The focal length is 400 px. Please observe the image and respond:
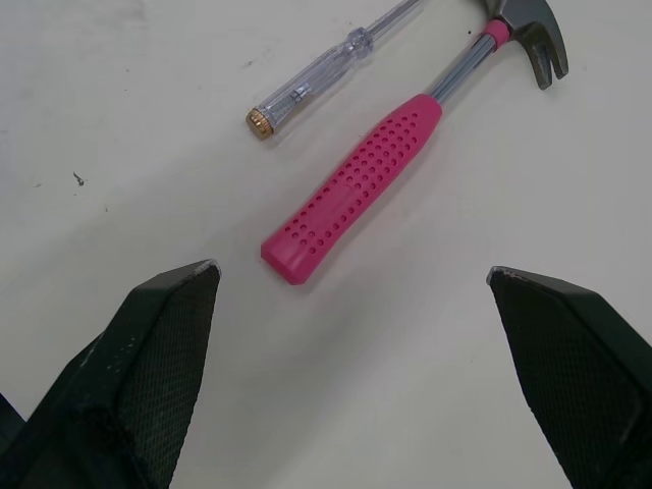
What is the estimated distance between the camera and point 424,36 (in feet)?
0.625

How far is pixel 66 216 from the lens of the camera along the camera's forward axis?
16.0 cm

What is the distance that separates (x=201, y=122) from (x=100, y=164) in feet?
0.147

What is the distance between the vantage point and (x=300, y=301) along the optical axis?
17.1cm

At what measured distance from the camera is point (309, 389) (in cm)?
16.4

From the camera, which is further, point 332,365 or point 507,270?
point 332,365

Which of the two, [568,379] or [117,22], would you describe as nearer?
[568,379]

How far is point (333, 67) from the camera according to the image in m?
0.178

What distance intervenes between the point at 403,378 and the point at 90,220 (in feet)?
0.479

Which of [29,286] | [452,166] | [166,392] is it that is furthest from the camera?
[452,166]

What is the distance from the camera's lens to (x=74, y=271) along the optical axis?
6.22 inches

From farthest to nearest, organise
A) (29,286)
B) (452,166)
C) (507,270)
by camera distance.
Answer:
1. (452,166)
2. (29,286)
3. (507,270)

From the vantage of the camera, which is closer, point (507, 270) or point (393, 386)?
point (507, 270)

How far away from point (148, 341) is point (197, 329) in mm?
23

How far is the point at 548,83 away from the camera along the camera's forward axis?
195 mm

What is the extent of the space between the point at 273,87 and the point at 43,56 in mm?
96

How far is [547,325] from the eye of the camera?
0.076 meters

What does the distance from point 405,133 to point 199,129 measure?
0.292 feet

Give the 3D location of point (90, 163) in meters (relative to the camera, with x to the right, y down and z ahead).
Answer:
(-0.098, -0.036, 0.163)

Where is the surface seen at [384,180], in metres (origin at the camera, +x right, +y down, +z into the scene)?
(0.024, -0.029, 0.168)

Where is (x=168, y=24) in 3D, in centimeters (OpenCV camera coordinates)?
(-7.0, -10.0, 17.3)

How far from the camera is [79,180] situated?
0.530 feet

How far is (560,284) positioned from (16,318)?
18.5cm
